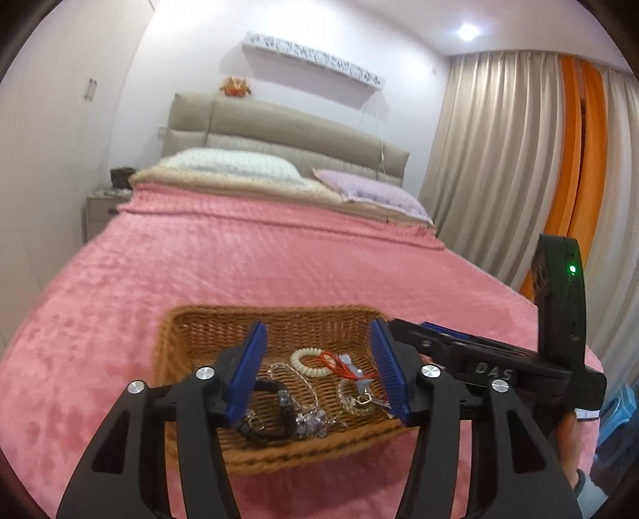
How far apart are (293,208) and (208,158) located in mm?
471

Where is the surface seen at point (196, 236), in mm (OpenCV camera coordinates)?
(-331, -75, 598)

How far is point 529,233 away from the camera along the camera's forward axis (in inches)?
50.60

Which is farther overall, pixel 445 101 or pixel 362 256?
pixel 445 101

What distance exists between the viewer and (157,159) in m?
1.37

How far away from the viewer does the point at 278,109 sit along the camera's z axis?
1.41 meters

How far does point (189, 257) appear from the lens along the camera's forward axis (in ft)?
1.57

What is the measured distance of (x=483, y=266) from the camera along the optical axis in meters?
1.63

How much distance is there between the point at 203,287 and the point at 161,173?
749 millimetres

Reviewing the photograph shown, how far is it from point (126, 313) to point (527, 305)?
1.32 m

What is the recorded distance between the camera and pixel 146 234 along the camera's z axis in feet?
1.69

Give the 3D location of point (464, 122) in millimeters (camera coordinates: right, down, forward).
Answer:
(1351, -1317, 1713)

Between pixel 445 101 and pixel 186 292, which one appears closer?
pixel 186 292

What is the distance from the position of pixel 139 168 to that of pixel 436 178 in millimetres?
2597

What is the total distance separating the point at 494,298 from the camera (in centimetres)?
74.0

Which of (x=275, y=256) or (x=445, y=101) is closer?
(x=275, y=256)

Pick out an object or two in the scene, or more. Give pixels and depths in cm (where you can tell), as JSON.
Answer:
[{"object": "lilac pillow", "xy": [376, 192], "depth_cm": 132.4}, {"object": "red cord", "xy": [340, 365]}, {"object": "black band", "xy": [276, 407]}, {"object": "cream spiral bracelet", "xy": [310, 361]}, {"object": "beige headboard", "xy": [280, 128], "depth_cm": 144.0}, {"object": "gold-toned clasp", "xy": [362, 401], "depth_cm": 23.7}]

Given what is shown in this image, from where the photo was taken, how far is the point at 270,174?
107.6cm
